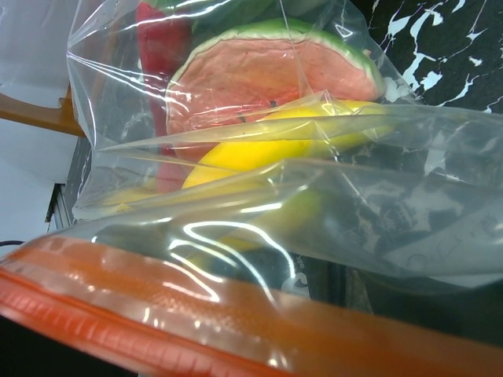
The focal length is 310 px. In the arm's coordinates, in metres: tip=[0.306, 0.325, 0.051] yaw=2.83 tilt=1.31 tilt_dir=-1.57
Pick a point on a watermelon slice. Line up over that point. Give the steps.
Watermelon slice: at (248, 68)
Spot straight below the gripper: (270, 231)
Error right in the image: about 0.020 m, after correcting for the viewing angle (in raw pixels, the point is left of the landing spot)
Error up in the image: about 0.074 m
Image right, in the arm's axes = (cos(yaw), sin(yaw)) = (cos(2.83), sin(2.83)) = (-0.952, 0.307)
Image up, in the arm's axes = (-sin(yaw), cos(yaw)) = (-0.307, -0.952)
Move = error right * image right + error up * image up = 0.020 * (-0.952, 0.307) + 0.074 * (-0.307, -0.952) = (-0.042, -0.064) m
Target = tip + move = (0.306, 0.325) + (-0.042, -0.064) = (0.264, 0.261) m
Distance to move = sqrt((-0.042)^2 + (-0.064)^2) = 0.077 m
Lined up to begin with (within 0.02 m)? 0.077 >= 0.02, so no
